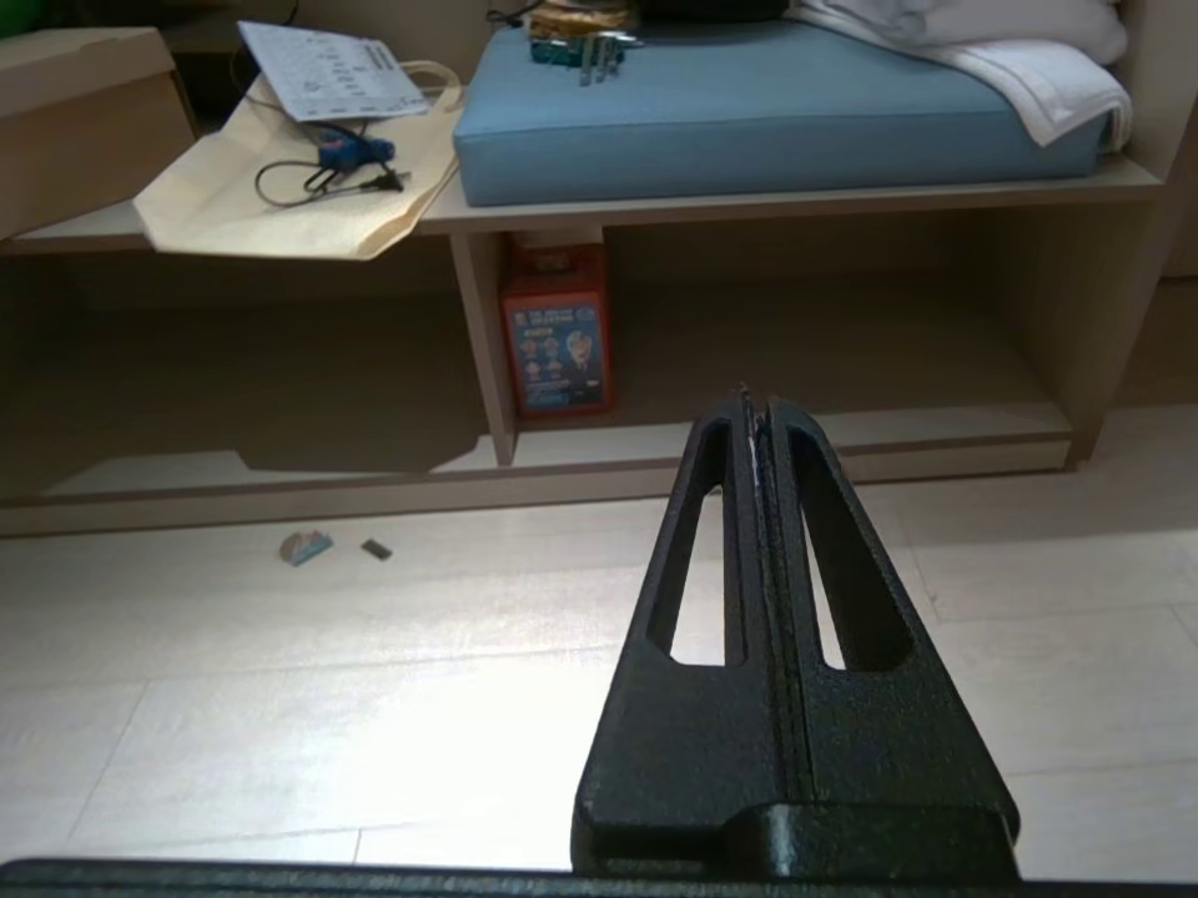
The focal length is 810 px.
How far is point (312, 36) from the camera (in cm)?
105.5
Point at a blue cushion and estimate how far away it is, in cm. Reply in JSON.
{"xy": [766, 107], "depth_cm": 84.6}
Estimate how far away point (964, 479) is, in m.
1.157
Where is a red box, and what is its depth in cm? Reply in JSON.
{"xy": [557, 291], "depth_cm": 105.6}
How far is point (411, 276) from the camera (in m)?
1.389
